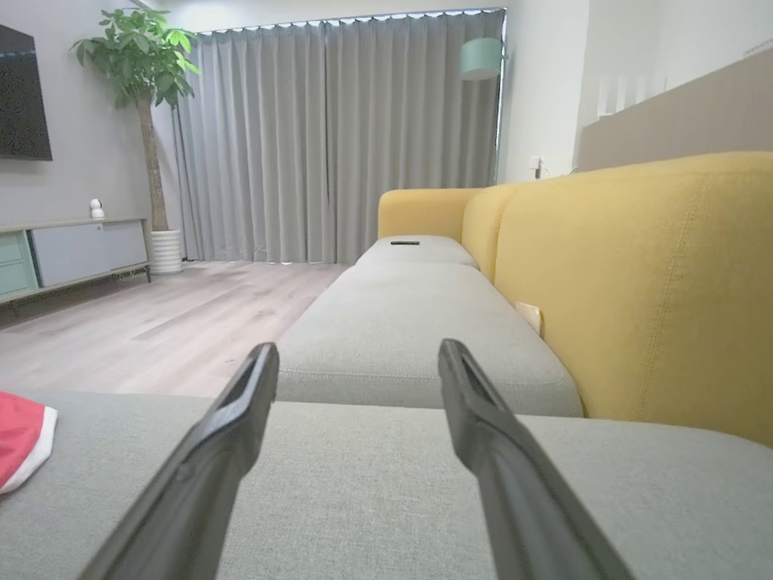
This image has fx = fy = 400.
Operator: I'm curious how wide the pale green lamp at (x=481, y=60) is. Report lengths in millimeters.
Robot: 293 millimeters
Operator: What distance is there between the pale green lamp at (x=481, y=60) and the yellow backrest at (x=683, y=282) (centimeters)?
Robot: 297.7 centimeters
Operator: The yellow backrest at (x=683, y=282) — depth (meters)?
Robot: 0.490 meters
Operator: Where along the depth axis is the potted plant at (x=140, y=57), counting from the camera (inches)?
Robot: 111.3 inches
